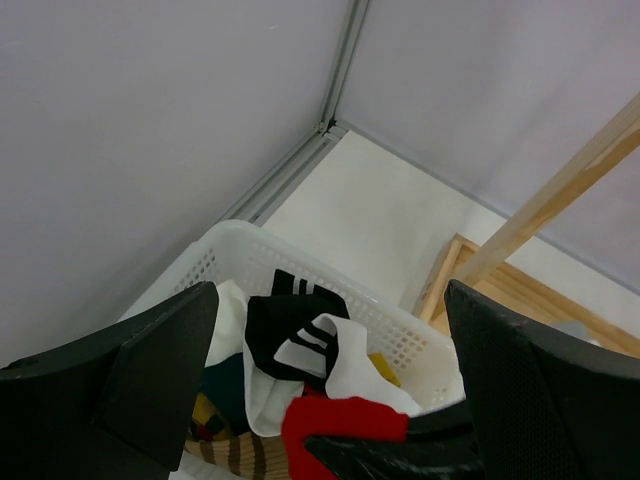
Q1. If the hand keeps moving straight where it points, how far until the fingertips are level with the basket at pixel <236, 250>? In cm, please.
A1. 22.8 cm

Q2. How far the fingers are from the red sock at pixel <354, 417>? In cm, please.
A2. 12.9 cm

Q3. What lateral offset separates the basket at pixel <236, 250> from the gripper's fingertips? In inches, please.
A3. 4.6 in to the left

